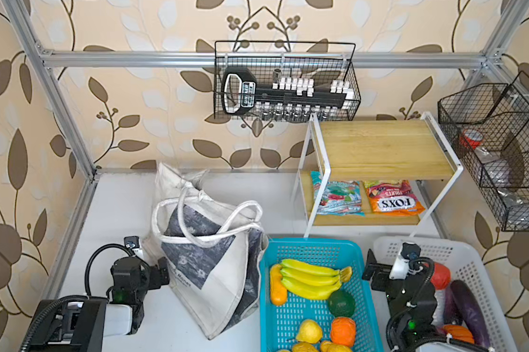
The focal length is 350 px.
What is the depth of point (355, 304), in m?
0.863
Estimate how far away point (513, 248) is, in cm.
88.0
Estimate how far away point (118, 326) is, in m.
0.629
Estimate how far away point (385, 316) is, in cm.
79.7
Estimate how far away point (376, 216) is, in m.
0.896
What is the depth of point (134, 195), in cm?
91.5
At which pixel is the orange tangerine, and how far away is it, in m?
(343, 330), 0.818 m
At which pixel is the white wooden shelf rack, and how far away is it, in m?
(348, 149), 0.818 m
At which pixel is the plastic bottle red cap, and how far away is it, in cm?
(494, 169), 72.6 cm
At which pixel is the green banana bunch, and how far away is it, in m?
(303, 279), 0.916 m
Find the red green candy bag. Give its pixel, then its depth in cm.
(340, 198), 90.4 cm
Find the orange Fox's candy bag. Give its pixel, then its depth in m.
(388, 198), 0.908 m
